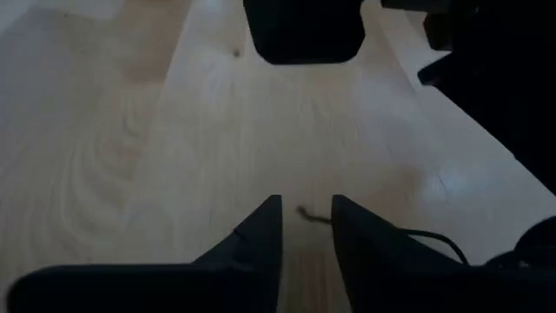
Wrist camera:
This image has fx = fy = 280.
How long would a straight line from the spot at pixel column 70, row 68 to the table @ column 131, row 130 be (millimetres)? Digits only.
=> 56
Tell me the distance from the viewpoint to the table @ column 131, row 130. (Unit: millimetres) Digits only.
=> 131
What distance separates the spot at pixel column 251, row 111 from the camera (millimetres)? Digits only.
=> 157
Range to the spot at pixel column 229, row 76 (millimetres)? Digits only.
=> 172
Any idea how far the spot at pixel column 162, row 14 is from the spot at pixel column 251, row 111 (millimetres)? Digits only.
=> 110
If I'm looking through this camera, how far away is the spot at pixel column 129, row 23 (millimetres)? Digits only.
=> 184
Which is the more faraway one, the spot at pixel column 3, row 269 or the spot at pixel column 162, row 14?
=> spot at pixel column 162, row 14
